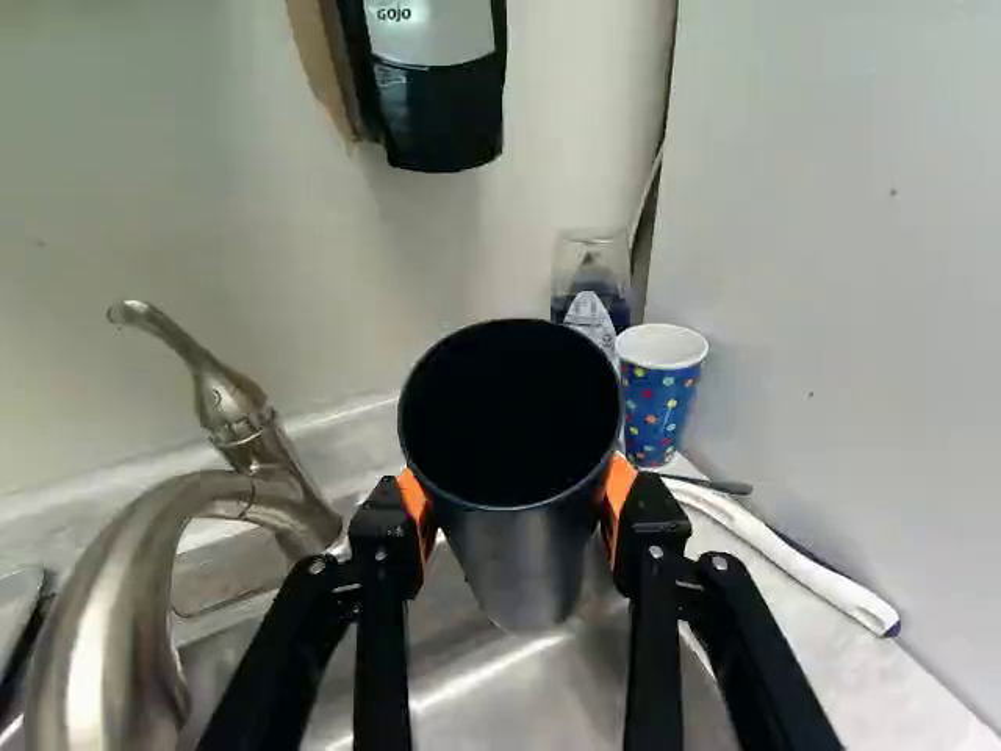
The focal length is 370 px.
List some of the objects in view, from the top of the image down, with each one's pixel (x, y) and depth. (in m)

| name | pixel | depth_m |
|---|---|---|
| black soap dispenser | [429, 75] | 0.231 |
| dish soap bottle | [591, 294] | 0.379 |
| blue paper cup | [660, 365] | 0.335 |
| metal faucet | [105, 673] | 0.121 |
| stainless steel sink | [474, 684] | 0.423 |

